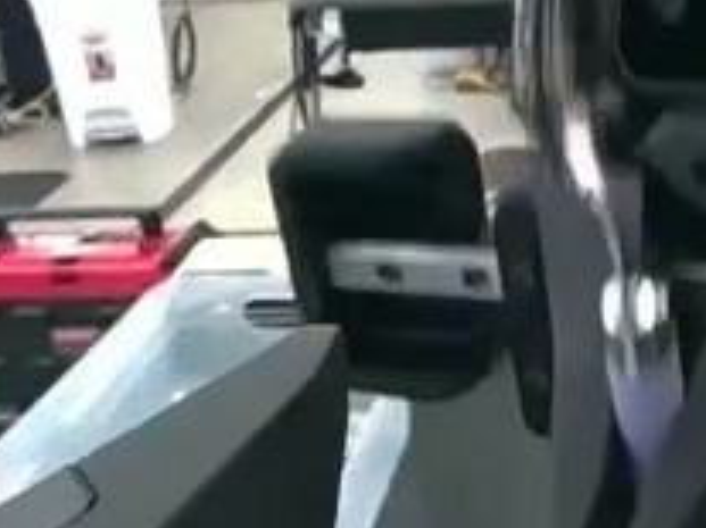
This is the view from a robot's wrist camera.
The camera is separated from the surface at <649, 444> by 15.6 cm.
The distance between the lens and the surface at <407, 468> is 56.2 cm.
The scene depth at the surface at <704, 253> is 20.1 cm.
Measured in 3D, the distance from the surface at <15, 39> to the surface at <649, 444> is 419.6 cm.
